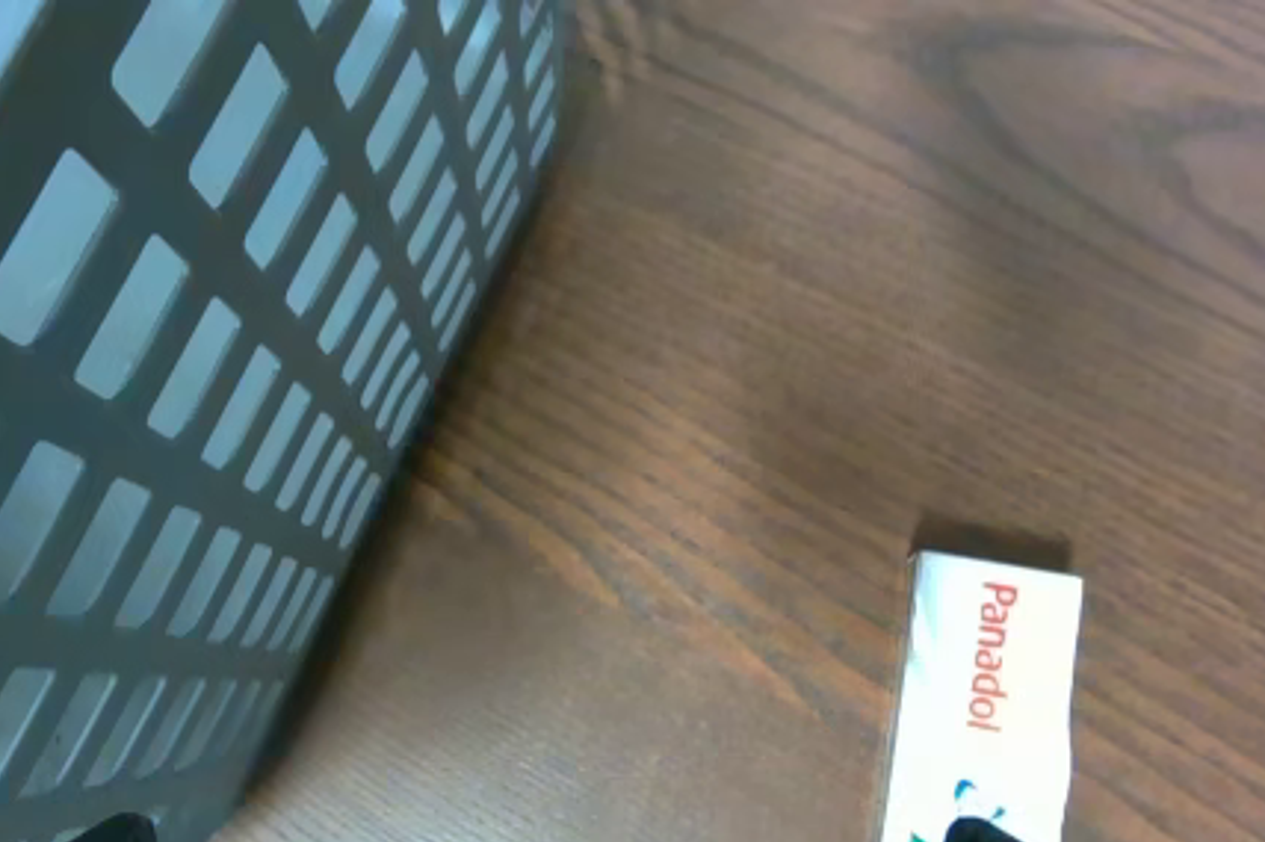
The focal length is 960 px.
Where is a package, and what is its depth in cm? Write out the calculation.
Position in the image: (979, 734)
Endpoints: (890, 758), (1069, 781)
Size in the image = sqrt((1069 - 890)**2 + (781 - 758)**2) = 180 px
True size ~ 5.4 cm
Distance = focal length * true size / size in the image = 960 * 5.4 / 180 = 28.8 cm
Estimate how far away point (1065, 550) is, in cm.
32.7
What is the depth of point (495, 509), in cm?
35.7
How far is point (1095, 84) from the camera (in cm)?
36.2
